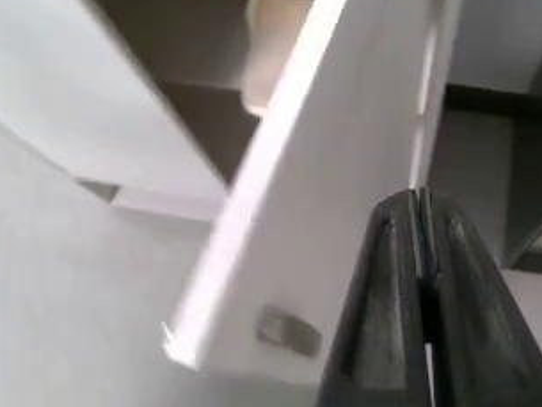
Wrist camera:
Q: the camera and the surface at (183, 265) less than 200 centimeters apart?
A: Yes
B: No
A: A: Yes
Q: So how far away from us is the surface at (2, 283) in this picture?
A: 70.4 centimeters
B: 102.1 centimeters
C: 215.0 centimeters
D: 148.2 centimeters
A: B: 102.1 centimeters
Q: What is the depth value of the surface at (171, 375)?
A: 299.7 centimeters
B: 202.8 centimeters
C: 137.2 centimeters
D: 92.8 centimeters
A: D: 92.8 centimeters
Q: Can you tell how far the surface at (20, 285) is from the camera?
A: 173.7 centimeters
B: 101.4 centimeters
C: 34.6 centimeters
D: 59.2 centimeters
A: B: 101.4 centimeters
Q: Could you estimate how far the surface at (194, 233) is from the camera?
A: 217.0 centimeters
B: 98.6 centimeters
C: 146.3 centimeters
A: B: 98.6 centimeters
